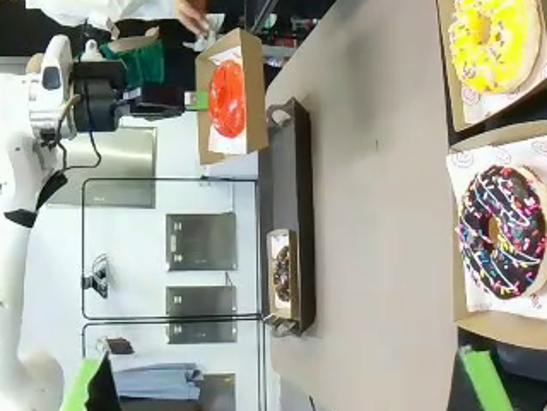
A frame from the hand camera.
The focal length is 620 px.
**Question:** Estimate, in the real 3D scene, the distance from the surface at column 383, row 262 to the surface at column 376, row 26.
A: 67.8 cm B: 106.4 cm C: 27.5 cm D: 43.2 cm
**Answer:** C

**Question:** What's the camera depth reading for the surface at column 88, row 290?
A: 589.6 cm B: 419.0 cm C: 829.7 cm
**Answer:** B

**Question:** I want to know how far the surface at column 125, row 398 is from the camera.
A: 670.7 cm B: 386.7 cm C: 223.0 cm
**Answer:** B

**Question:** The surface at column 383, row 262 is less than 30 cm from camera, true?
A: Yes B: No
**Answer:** B

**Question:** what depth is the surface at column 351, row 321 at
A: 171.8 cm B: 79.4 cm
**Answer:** B

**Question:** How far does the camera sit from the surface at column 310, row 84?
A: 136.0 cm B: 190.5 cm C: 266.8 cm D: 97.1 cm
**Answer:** D

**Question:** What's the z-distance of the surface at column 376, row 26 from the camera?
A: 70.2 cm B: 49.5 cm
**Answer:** A

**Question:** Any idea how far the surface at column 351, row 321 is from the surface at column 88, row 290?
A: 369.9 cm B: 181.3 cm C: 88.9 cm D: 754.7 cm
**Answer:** A

